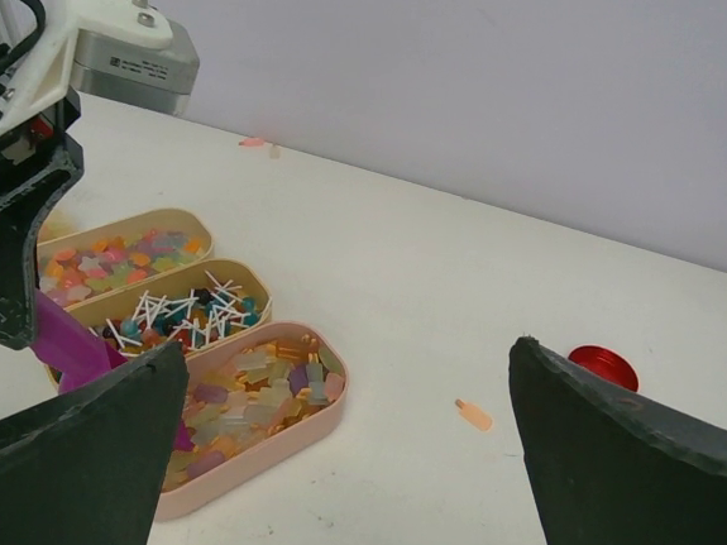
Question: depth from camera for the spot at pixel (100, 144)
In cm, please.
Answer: Approximately 74.7 cm.

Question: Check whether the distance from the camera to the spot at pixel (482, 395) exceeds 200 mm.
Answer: Yep

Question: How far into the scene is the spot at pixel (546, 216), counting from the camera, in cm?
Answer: Around 69.9 cm.

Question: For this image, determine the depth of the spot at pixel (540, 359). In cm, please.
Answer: It's roughly 12.6 cm from the lens.

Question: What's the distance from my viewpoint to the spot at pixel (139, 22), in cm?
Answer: I'd say 19.2 cm.

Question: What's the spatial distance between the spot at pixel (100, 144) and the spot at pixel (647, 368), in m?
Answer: ~0.726 m

